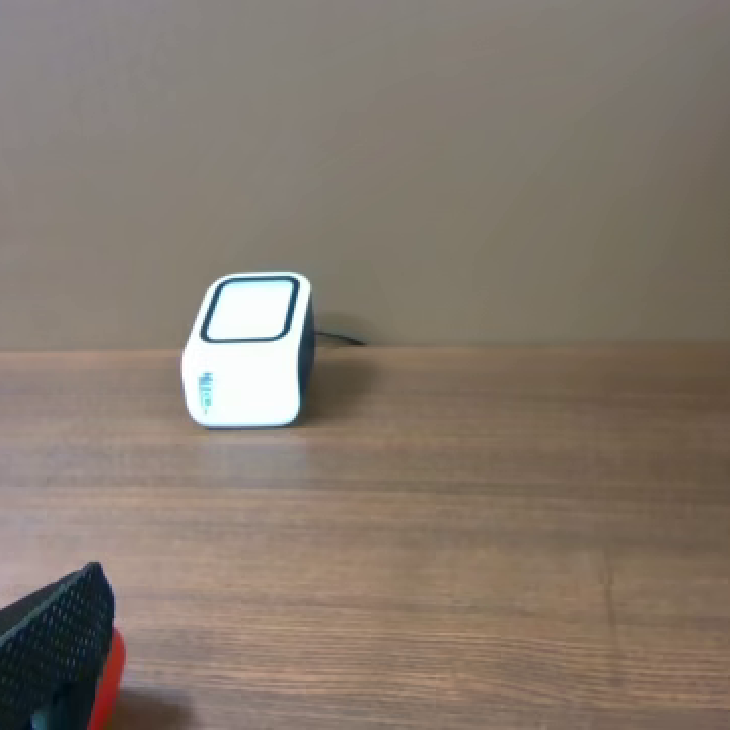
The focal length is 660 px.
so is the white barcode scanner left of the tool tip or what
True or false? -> true
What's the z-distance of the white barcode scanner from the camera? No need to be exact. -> 494 millimeters, roughly.
